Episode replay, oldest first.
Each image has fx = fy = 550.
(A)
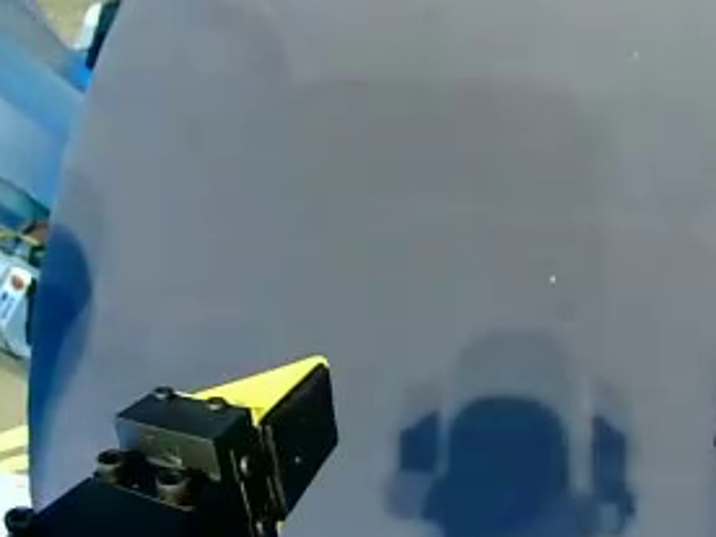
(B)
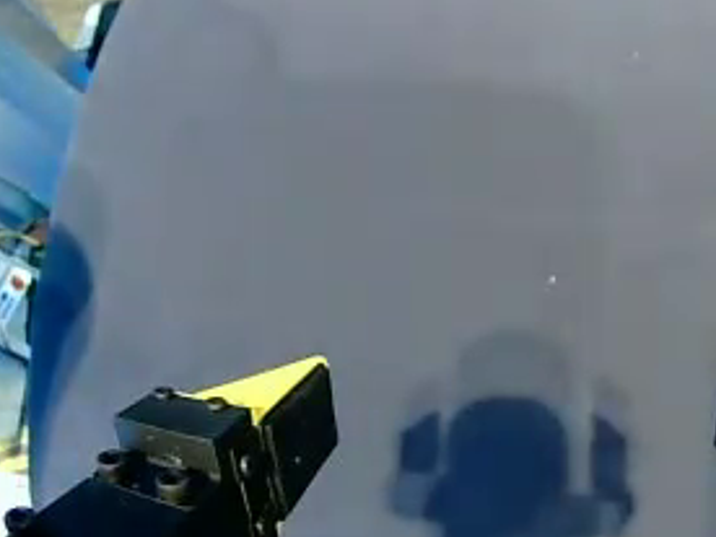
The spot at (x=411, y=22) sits 358 mm from the camera.
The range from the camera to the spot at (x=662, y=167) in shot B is 291 mm.
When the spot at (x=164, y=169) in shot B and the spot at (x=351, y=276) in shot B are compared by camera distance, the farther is the spot at (x=164, y=169) in shot B.
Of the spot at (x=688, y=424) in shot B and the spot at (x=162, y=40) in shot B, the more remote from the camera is the spot at (x=162, y=40) in shot B.
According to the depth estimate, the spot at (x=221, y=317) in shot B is 356 mm from the camera.
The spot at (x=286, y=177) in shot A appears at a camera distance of 360 mm.
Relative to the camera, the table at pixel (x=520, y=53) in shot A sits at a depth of 330 mm.
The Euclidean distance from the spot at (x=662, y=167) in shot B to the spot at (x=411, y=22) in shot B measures 202 mm.
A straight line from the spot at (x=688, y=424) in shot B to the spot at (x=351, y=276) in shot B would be 218 mm long.
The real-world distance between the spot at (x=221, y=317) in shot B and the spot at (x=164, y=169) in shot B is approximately 121 mm.
